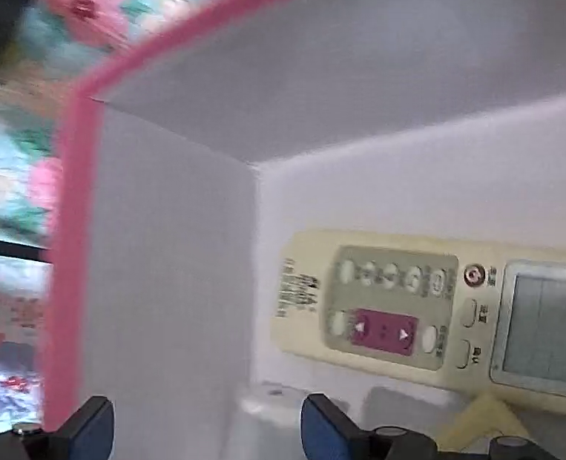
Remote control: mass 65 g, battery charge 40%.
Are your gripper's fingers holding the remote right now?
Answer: No, they aren't.
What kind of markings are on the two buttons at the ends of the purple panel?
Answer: They are marked with white arrow-like triangles.
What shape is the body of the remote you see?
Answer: It is a long, flat rectangle with rounded corners.
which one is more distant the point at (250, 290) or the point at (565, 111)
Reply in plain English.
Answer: It's the point at (250, 290).
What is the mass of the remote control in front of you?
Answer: 65 g
